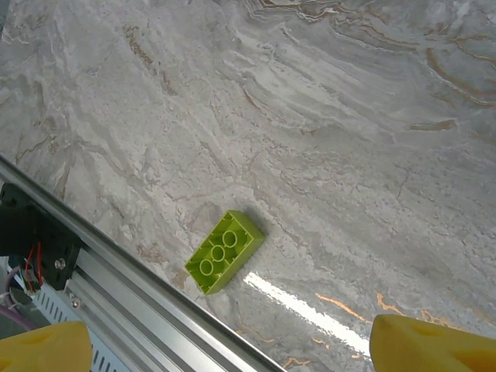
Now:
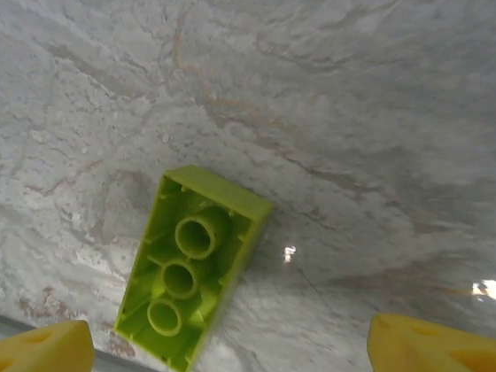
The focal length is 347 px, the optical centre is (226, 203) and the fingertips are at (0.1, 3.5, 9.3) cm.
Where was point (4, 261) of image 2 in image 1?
[139, 224]
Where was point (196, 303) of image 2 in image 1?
[221, 265]
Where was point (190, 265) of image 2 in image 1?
[224, 249]
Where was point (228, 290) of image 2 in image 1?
[235, 264]
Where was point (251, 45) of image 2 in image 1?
[278, 174]
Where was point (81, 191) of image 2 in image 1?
[190, 205]
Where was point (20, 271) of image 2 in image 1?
[145, 231]
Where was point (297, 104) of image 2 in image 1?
[287, 202]
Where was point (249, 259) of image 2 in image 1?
[248, 257]
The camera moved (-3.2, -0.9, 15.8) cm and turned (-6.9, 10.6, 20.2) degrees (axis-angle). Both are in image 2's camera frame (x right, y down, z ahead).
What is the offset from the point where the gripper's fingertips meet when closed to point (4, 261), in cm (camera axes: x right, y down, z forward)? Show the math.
Same point in image 1: (139, 224)
Lens distortion: small
Without the rotation = (139, 224) rotated by (6.9, -10.6, -20.2) degrees = (75, 225)
Disparity in x = 75 − 4 = 71 px
Pixels from centre = 75 − 226 = -151 px
Depth = (focal length × move right − pixels from centre × move ahead) ÷ disparity = (347 × (-3.2) − (-151) × 15.8) ÷ 71 = (-1110.4 − (-2385.8)) ÷ 71 = 1275.4 ÷ 71 = 18.0 cm
Right of the camera = (x − centre x) × depth ÷ focal length = (4 − 226) × 18.0 ÷ 347 = -11.5 cm
Down from the camera = (y − centre y) × depth ÷ focal length = (261 − 203) × 18.0 ÷ 347 = 3.0 cm
Offset = (right, down, depth) − fingertips = (-11.5, 3.0, 18.0) − (0.1, 3.5, 9.3) = (-11.6, -0.5, 8.7) cm
Would the fingertips close on that exact spot? no
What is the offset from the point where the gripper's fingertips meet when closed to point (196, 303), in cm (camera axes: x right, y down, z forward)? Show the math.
Same point in image 1: (221, 265)
Lens distortion: small
Without the rotation = (221, 265) rotated by (6.9, -10.6, -20.2) degrees = (172, 233)
Disparity in y = 233 − 303 = -70 px
Pixels from centre = 233 − 203 = 30 px
Depth = (focal length × move down − pixels from centre × move ahead) ÷ disparity = (347 × (-0.9) − 30 × 15.8) ÷ (-70) = (-312.3 − 474) ÷ (-70) = -786.3 ÷ (-70) = 11.2 cm
Right of the camera = (x − centre x) × depth ÷ focal length = (196 − 226) × 11.2 ÷ 347 = -1.0 cm
Down from the camera = (y − centre y) × depth ÷ focal length = (303 − 203) × 11.2 ÷ 347 = 3.2 cm
Offset = (right, down, depth) − fingertips = (-1.0, 3.2, 11.2) − (0.1, 3.5, 9.3) = (-1.1, -0.3, 1.9) cm
Would the fingertips close on that exact spot? no
